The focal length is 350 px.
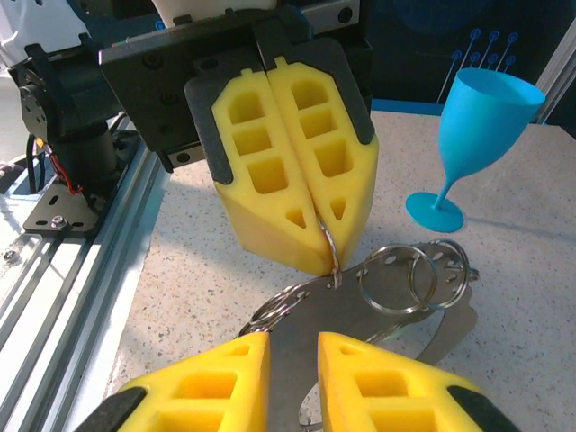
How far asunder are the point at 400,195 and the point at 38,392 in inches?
16.67

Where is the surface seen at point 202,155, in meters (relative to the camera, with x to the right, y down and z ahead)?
(-0.040, -0.029, 0.160)

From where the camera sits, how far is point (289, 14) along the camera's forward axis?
11.8cm

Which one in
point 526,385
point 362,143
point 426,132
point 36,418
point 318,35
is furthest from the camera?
point 426,132

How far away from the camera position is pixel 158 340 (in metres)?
0.29

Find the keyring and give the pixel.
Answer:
[396, 281]

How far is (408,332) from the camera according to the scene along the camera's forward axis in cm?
32.0

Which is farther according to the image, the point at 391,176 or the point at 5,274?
the point at 391,176

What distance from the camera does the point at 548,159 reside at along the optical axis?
0.59 meters

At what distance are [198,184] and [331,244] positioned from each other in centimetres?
36.8

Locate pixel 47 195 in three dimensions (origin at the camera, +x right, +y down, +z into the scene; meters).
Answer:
(-0.265, -0.026, 0.382)

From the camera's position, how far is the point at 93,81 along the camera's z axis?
32.5cm

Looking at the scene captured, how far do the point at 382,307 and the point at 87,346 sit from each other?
265 mm

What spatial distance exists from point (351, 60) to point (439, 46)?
0.62m

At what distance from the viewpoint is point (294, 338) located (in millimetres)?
114

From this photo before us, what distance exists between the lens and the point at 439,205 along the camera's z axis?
441mm

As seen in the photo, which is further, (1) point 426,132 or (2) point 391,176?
(1) point 426,132

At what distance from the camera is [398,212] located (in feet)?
1.45
